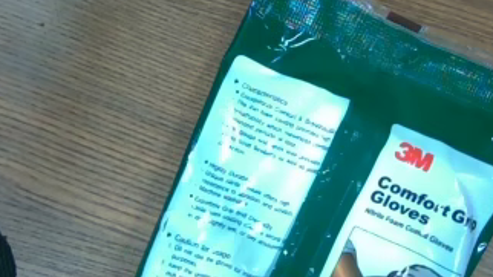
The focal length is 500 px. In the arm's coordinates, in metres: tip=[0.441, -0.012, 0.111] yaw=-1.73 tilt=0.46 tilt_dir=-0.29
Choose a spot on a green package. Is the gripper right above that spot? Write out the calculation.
Green package: pixel (368, 133)
Where the gripper would land: (253, 160)
Gap right in the image ≈ 0.048 m
Gap up in the image ≈ 0.011 m
Image right, in the arm's axes = (cos(yaw), sin(yaw)) = (cos(-1.73), sin(-1.73)) = (-0.159, -0.987)
Image up, in the arm's axes = (-sin(yaw), cos(yaw)) = (0.987, -0.159)
Move = gap right × image right + gap up × image up = 0.048 × (-0.159, -0.987) + 0.011 × (0.987, -0.159) = (0.003, -0.049) m
Goal = tip + move = (0.441, -0.012) + (0.003, -0.049) = (0.444, -0.061) m
Distance to move = √(0.003² + (-0.049)²) = 0.049 m
Lined up (within 0.02 m)? 0.049 ≥ 0.02, so no
